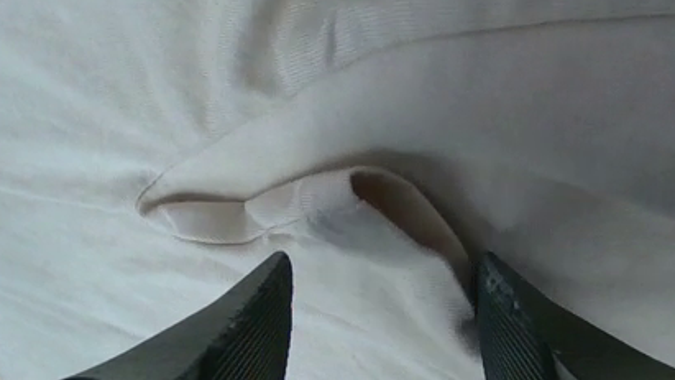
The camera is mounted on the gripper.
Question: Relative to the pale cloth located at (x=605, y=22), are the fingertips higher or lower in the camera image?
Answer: Lower.

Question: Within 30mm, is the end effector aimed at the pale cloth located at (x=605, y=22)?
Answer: No

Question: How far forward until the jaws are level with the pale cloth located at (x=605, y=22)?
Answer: 14mm.

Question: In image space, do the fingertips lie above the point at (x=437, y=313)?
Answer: Yes.

